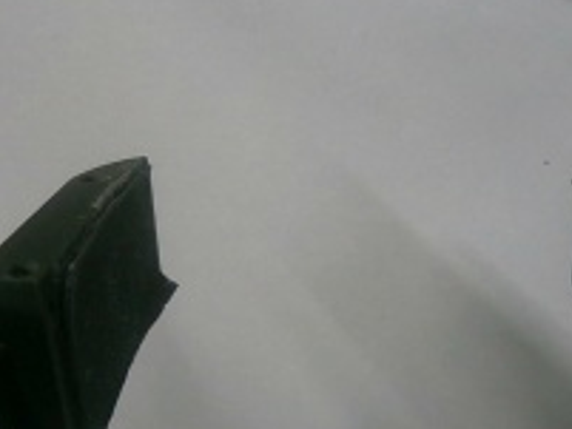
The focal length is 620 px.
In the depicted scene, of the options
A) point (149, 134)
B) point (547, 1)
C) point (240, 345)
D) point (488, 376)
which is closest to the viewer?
point (488, 376)

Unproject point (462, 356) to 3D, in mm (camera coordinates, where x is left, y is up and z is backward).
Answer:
(-37, -30, -126)

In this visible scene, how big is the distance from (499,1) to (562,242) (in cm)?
7.9

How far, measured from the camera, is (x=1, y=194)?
0.196 meters

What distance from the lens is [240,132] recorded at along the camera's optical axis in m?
0.179

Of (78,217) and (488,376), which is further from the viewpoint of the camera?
(488,376)

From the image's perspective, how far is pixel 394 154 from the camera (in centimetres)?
15.8

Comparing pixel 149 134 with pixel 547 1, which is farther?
pixel 149 134

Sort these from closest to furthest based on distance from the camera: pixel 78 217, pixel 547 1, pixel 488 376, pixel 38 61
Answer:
pixel 78 217, pixel 488 376, pixel 547 1, pixel 38 61

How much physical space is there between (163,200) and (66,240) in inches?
4.04

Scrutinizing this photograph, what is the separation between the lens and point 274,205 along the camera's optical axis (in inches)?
6.36

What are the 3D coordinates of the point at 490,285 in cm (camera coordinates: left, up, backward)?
(-4.5, -1.5, -13.2)

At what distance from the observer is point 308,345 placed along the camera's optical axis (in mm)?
139

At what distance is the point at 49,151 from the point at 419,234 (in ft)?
0.400

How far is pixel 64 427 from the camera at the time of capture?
69mm

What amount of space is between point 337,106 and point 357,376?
7.6 centimetres

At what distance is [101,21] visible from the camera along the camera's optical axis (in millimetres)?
227

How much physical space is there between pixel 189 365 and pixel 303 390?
29mm

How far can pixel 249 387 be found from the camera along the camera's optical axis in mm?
138

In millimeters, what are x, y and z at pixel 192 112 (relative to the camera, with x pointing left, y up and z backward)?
(28, 31, -189)

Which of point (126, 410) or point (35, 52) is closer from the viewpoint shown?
point (126, 410)

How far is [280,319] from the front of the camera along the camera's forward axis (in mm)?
144

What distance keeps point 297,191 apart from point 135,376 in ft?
0.197
